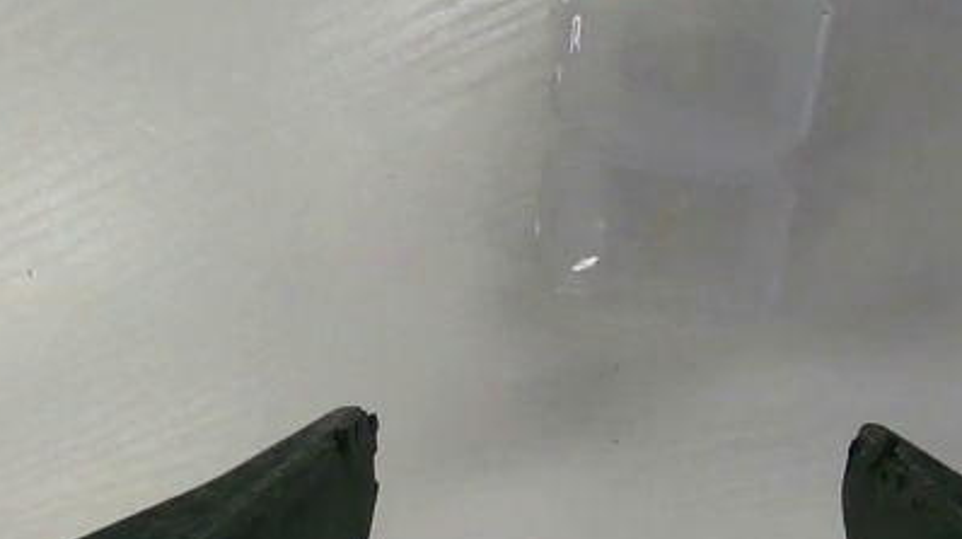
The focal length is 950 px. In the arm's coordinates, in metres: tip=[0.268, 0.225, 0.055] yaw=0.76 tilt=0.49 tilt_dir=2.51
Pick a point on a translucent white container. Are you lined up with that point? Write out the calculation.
Translucent white container: at (685, 47)
Where the gripper would land: (627, 343)
Offset right in the image ≈ 0.009 m
Offset up in the image ≈ 0.056 m
Image right, in the arm's axes = (cos(yaw), sin(yaw)) = (cos(0.76), sin(0.76)) = (0.725, 0.689)
Image up, in the arm's axes = (-sin(yaw), cos(yaw)) = (-0.689, 0.725)
Move = offset right × image right + offset up × image up = 0.009 × (0.725, 0.689) + 0.056 × (-0.689, 0.725) = (-0.032, 0.047) m
Target = tip + move = (0.268, 0.225) + (-0.032, 0.047) = (0.236, 0.272) m
Distance to move = √((-0.032)² + 0.047²) = 0.057 m
Lined up (within 0.02 m)? 0.057 ≥ 0.02, so no
